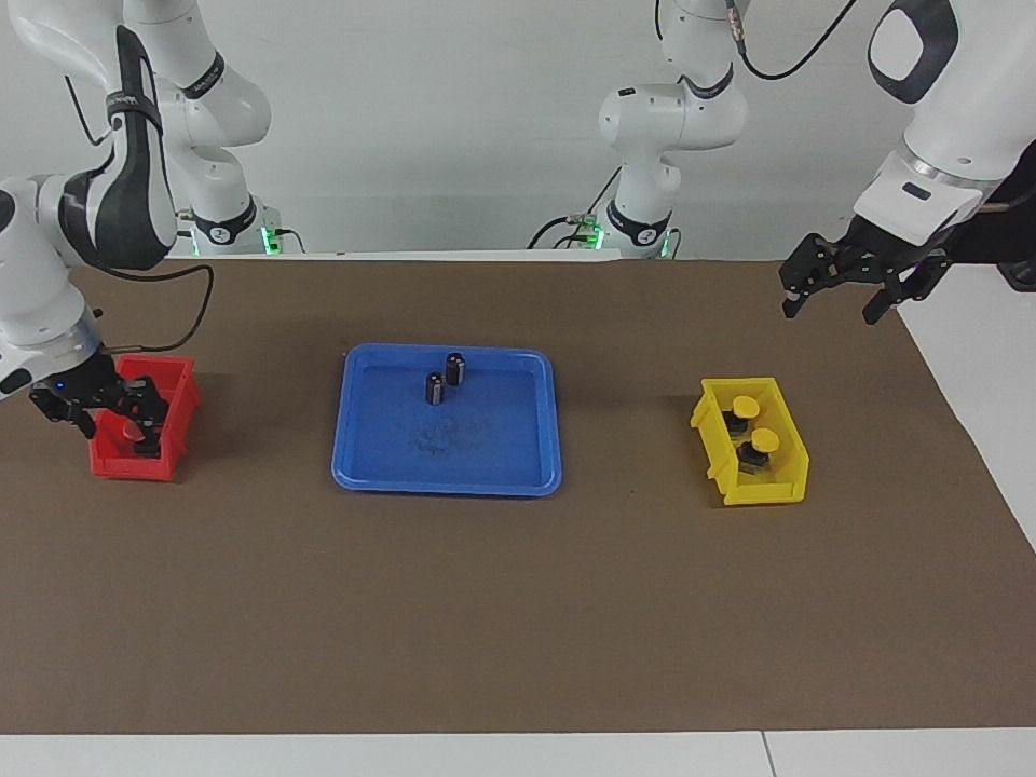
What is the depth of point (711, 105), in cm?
108.7
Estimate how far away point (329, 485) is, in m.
0.969
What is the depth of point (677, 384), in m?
1.080
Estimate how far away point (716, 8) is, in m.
0.962
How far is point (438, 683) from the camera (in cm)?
81.8
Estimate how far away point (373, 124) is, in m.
1.696
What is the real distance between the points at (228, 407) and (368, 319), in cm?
28.2
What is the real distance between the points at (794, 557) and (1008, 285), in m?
0.806
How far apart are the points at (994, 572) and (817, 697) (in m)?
0.348
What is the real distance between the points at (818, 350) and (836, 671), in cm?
54.4
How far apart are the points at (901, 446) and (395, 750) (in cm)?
87.9
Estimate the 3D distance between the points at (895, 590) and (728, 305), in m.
0.521
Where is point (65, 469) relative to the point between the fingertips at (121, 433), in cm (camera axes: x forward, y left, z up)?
11.4, 13.6, -6.2
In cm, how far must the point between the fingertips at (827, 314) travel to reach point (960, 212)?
19.4
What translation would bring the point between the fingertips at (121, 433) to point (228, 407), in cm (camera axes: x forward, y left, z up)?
18.6, -8.2, 2.8
